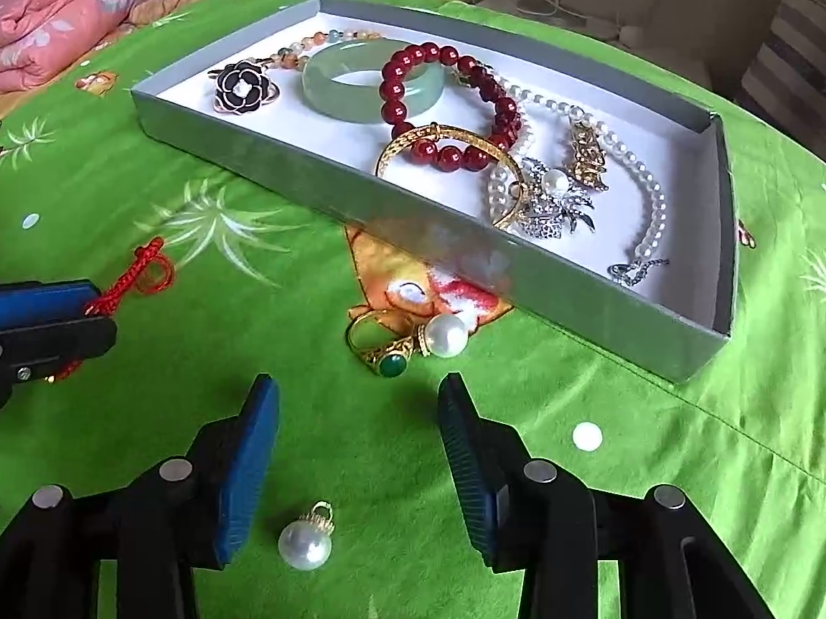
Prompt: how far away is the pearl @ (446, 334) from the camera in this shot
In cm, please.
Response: 13.4 cm

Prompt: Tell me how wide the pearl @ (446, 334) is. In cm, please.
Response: 1.4 cm

